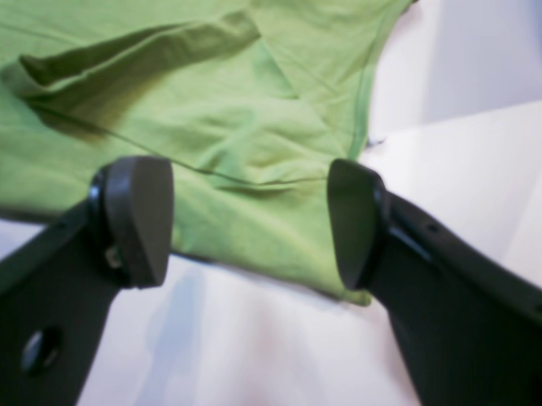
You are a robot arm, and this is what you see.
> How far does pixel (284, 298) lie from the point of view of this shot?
19.4 centimeters from the camera.
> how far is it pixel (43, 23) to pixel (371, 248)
Straight line: 21.1 centimeters.
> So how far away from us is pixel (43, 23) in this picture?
16.6 centimeters.
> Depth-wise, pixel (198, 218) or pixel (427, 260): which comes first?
I'd say pixel (427, 260).
